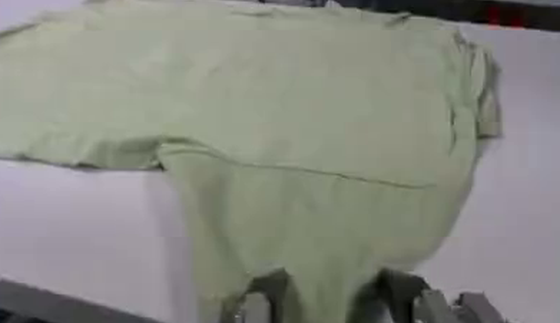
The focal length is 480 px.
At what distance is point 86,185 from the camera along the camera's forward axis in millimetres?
300

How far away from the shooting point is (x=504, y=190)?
28.4 centimetres

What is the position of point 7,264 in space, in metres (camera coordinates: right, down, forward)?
(-0.135, 0.052, 0.247)

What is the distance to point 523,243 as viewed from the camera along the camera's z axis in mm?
242

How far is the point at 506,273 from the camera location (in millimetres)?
224

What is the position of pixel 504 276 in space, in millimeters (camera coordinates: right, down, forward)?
(111, 57, 222)

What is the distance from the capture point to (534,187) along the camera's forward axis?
0.28 meters

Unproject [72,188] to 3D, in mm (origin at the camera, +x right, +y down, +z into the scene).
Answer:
(-124, 17, 299)

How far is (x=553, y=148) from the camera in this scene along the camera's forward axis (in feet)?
1.06

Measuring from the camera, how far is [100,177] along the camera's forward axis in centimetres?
30.9

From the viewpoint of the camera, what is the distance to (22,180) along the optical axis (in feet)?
1.01

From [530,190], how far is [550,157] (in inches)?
1.90

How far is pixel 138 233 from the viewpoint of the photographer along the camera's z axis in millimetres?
263
